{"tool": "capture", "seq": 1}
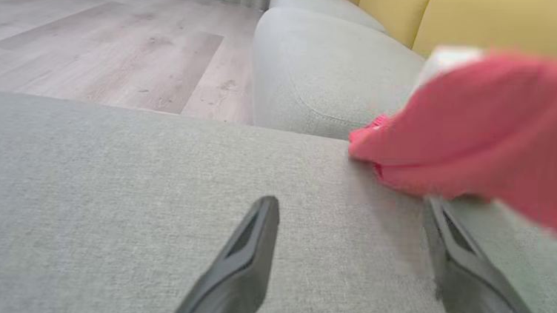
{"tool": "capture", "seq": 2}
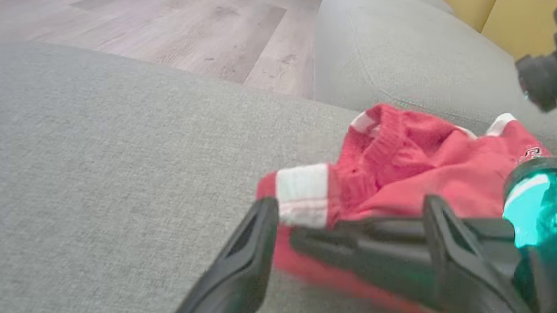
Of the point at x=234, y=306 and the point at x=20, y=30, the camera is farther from the point at x=20, y=30.
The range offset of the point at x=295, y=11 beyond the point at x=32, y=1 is 75 centimetres.
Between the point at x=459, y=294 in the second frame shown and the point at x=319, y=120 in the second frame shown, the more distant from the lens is the point at x=319, y=120 in the second frame shown.
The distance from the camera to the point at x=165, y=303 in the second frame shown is 16 centimetres.
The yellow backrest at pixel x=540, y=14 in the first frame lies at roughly 82 centimetres from the camera.
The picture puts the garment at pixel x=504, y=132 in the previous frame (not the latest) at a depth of 17 centimetres.
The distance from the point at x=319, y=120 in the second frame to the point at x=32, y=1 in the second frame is 156 centimetres.
